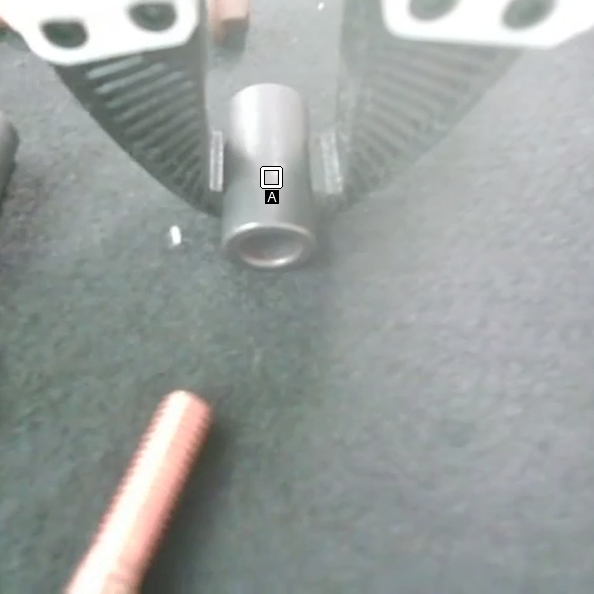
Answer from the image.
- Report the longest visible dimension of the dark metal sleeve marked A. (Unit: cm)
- 4 cm
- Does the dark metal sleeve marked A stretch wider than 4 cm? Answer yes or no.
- No
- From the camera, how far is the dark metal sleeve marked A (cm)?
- 11 cm
